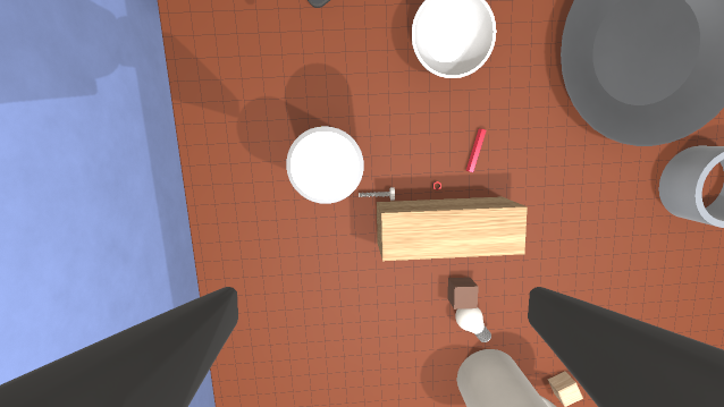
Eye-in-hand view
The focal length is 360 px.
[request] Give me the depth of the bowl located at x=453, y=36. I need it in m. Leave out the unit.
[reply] 0.405
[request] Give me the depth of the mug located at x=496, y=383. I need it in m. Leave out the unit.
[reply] 0.422
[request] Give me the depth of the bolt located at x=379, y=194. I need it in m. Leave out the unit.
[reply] 0.429
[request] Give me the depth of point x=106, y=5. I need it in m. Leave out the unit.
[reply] 0.564
